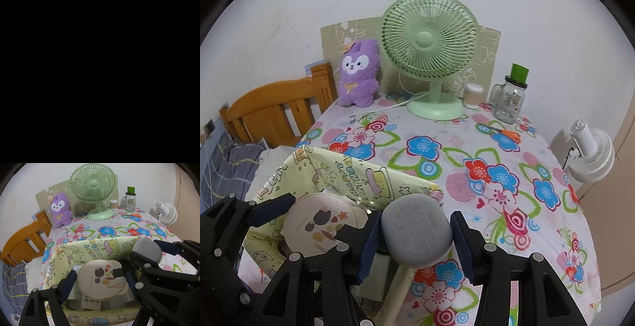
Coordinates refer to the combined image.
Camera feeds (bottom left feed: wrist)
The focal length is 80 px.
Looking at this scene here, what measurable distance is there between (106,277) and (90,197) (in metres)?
0.341

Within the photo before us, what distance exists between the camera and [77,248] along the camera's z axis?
6.68 inches

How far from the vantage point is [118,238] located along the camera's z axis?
0.519 feet

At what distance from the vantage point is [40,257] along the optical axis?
0.376 meters

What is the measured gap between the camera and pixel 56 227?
0.420 meters

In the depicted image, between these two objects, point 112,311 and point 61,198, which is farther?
point 61,198

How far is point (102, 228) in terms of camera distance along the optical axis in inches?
13.94

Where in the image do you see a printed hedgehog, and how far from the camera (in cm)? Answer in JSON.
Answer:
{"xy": [97, 280], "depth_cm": 10.7}

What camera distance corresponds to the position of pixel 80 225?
0.404 metres

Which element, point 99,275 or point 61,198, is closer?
point 99,275

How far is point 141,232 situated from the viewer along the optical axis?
314 millimetres

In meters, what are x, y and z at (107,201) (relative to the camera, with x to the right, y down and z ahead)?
(0.055, -0.376, 0.503)

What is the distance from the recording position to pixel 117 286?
0.101m

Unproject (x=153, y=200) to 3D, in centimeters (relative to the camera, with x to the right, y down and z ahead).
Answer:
(58.6, -55.7, 57.0)

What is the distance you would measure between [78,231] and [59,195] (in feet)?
0.963

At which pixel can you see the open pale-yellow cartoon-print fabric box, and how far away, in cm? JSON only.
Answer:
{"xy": [87, 248], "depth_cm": 17.0}

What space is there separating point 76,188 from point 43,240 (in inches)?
20.29

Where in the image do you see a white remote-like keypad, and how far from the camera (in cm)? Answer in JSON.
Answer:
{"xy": [91, 301], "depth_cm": 14.2}

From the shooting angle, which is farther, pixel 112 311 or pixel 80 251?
pixel 80 251

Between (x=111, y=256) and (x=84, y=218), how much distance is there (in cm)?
35.2
